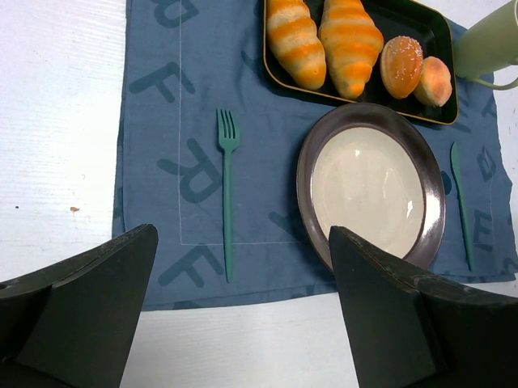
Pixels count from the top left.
Lining my fingers up with the plate at (369, 179) takes a sideways move of 14.8 cm right.
The distance from the fingertips to the round bun at (401, 54) is 37.1 cm.
The axial distance from the jaws to the plate at (369, 179) is 18.5 cm.
